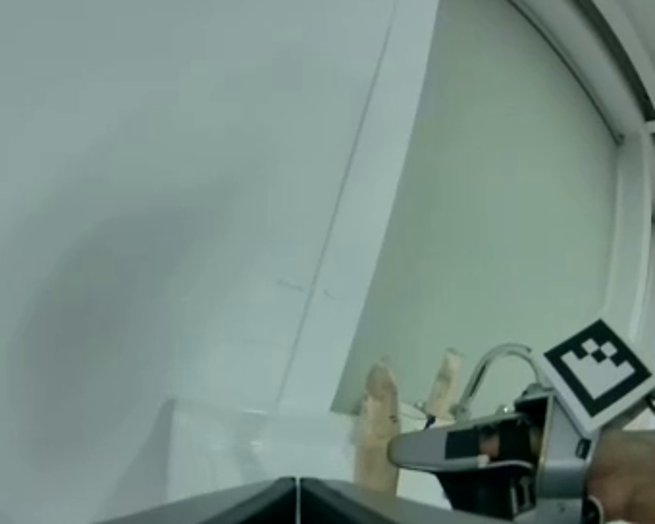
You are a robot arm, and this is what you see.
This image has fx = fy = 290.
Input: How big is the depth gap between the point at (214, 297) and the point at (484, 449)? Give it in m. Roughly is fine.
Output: Estimated 0.24 m.
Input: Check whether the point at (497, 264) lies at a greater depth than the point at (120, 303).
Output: Yes
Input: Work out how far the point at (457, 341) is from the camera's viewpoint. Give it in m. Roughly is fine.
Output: About 0.77 m.
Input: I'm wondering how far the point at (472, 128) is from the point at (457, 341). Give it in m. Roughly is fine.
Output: It's about 0.63 m.
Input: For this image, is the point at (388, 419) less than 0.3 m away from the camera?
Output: Yes
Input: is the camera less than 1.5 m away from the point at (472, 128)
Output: Yes
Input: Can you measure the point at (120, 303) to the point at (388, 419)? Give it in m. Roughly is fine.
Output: 0.37 m
